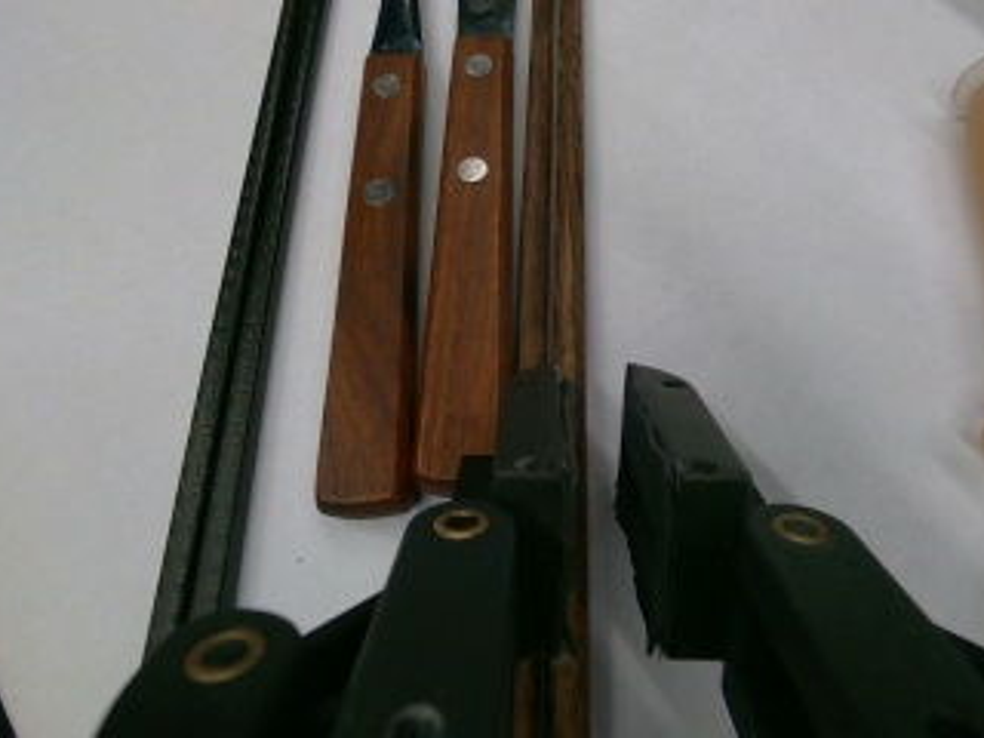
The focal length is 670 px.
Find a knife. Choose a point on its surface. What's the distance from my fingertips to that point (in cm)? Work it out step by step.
Where the fingertips would meet: at (578, 408), depth: about 11.2 cm
Knife: at (468, 302), depth: about 11.9 cm
Forward = object depth - fingertip depth = 11.9 - 11.2 = 0.7 cm
Right of the fingertips: about -1.9 cm
Down from the fingertips: about -1.8 cm
Straight-line distance = sqrt(forward^2 + right^2 + down^2) = sqrt(0.7^2 + (-1.9)^2 + (-1.8)^2) = 2.7 cm
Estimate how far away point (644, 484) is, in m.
0.08
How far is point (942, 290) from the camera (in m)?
0.12
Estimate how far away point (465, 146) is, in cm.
13.2
